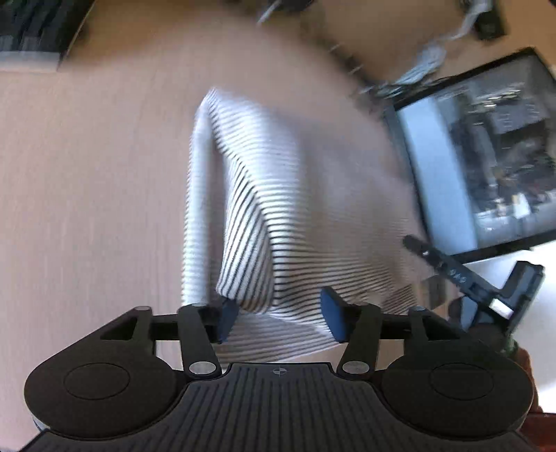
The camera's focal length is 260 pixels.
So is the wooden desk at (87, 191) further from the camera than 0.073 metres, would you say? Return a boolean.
true

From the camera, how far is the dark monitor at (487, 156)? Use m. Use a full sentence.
From where the picture was taken, the dark monitor at (487, 156) is about 0.333 metres away.

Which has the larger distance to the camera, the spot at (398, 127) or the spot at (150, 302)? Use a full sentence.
Comparing the spot at (150, 302) and the spot at (398, 127), the more distant object is the spot at (398, 127).

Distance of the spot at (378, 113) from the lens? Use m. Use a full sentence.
In camera coordinates, the spot at (378, 113) has a depth of 0.466 metres.

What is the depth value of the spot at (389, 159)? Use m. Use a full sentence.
From the viewpoint of this photo, the spot at (389, 159) is 0.437 metres away.

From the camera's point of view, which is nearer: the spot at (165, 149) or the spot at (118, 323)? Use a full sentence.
Between the spot at (165, 149) and the spot at (118, 323), the one closer to the camera is the spot at (118, 323).

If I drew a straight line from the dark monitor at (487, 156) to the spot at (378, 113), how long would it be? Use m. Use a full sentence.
The actual distance between the dark monitor at (487, 156) and the spot at (378, 113) is close to 0.232 metres.

